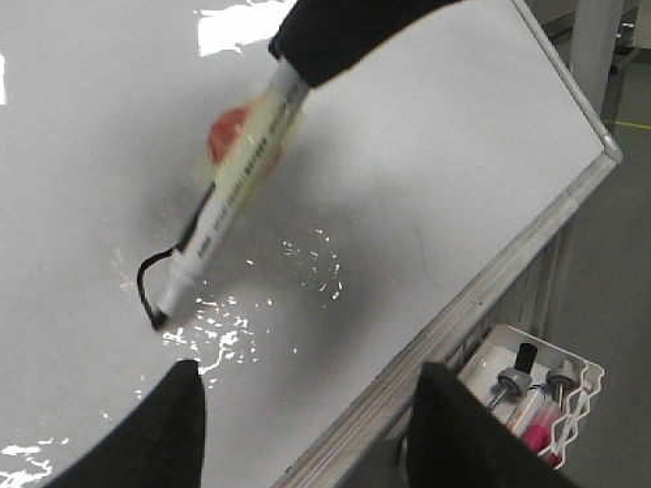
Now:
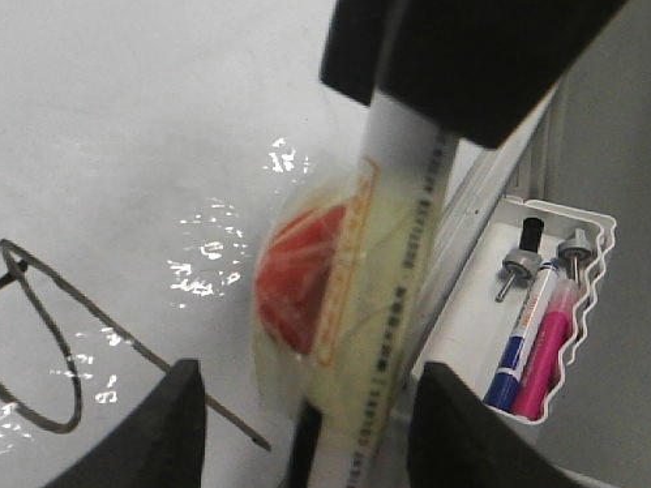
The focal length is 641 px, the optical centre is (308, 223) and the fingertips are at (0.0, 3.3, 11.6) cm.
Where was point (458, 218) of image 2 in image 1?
[465, 304]
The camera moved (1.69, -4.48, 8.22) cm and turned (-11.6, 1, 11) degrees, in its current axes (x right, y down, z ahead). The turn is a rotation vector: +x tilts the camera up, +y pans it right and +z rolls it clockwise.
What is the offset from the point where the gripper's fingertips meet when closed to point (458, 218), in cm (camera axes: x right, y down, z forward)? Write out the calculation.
Match in image 1: (465, 304)
Lens distortion: small
With the camera's turn undone = (465, 304) rotated by (11.6, -1, -11) degrees = (453, 144)
Parallax in y = 144 − 218 = -74 px
Pixels from centre = 144 − 223 = -79 px
Depth = (focal length × move down − pixels from centre × move ahead) ÷ parallax = (641 × (-4.48) − (-79) × 8.22) ÷ (-74) = (-2871.68 − (-649.38)) ÷ (-74) = -2222.3 ÷ (-74) = 30.0 cm
Right of the camera = (x − centre x) × depth ÷ focal length = (458 − 308) × 30.0 ÷ 641 = 7.0 cm
Down from the camera = (y − centre y) × depth ÷ focal length = (218 − 223) × 30.0 ÷ 641 = -0.2 cm
Offset = (right, down, depth) − fingertips = (7.0, -0.2, 30.0) − (0.0, 3.3, 11.6) = (7.0, -3.5, 18.4) cm
Between the fingers? no
